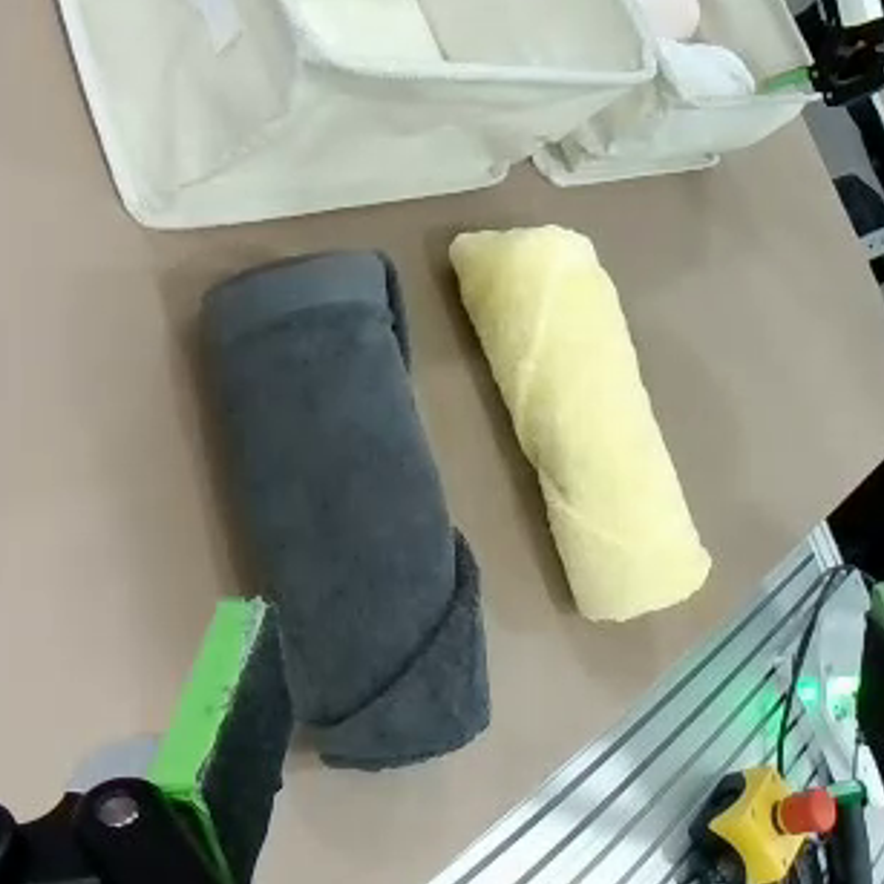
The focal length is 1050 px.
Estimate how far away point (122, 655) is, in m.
0.357
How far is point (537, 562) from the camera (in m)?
0.553
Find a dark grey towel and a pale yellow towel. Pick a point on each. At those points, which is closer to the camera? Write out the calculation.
Dark grey towel: at (346, 502), depth ≈ 38.9 cm
Pale yellow towel: at (577, 416), depth ≈ 53.8 cm
Compare the depths: 38.9 < 53.8
Answer: dark grey towel
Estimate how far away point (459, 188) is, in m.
0.612
